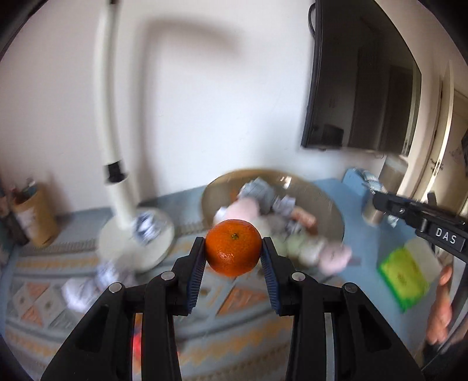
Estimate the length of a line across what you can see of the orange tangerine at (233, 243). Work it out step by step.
Real span ~ 3.9 cm
Opposite edges: (233, 219), (233, 277)
Span in the image = 277 - 219 = 58 px
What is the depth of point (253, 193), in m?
0.31
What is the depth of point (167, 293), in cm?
6.4
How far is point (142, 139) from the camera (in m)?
0.31
